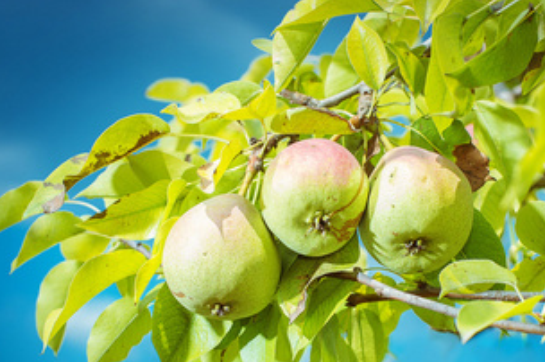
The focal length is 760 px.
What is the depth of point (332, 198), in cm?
40.1
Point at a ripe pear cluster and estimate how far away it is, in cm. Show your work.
Location: (318, 224)
Endpoints: (164, 264), (468, 185)
Span in the image = sqrt((468 - 164)^2 + (264 - 185)^2) = 314 px
True span ≈ 17.1 cm
Depth = focal length * true span / span in the image = 760 * 17.1 / 314 = 41.4 cm
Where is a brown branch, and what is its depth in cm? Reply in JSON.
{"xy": [513, 298], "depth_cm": 40.6}
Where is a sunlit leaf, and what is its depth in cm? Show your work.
Location: (92, 284)
Endpoints: (43, 330), (131, 249)
Span in the image = sqrt((131 - 43)^2 + (330 - 249)^2) = 120 px
True span ≈ 7.3 cm
Depth = focal length * true span / span in the image = 760 * 7.3 / 120 = 46.2 cm
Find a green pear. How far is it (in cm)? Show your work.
Location: (416, 210)
Endpoints: (407, 273), (425, 151)
Span in the image = sqrt((425 - 407)^2 + (273 - 151)^2) = 123 px
True span ≈ 6.7 cm
Depth = focal length * true span / span in the image = 760 * 6.7 / 123 = 41.4 cm
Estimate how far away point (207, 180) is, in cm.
42.7
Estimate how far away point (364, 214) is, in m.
0.430
